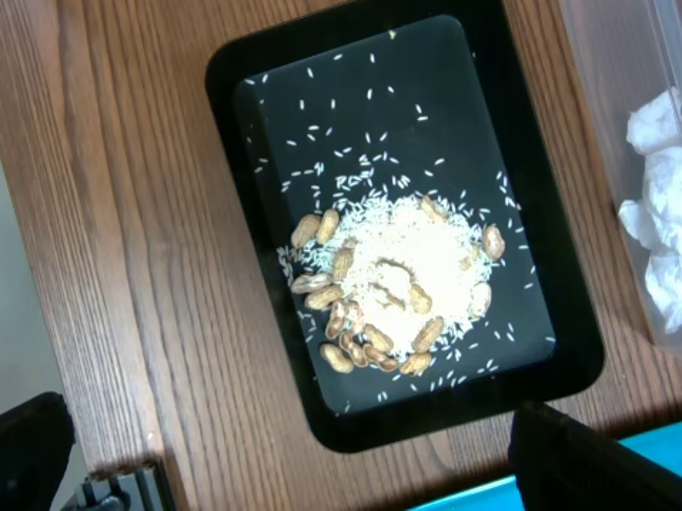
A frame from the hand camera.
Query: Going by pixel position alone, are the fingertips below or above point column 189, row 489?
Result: above
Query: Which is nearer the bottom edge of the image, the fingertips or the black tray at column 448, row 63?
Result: the fingertips
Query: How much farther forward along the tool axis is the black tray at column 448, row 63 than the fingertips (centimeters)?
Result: 27.2 centimeters
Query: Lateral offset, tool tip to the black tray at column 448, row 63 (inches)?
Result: right by 4.2 inches
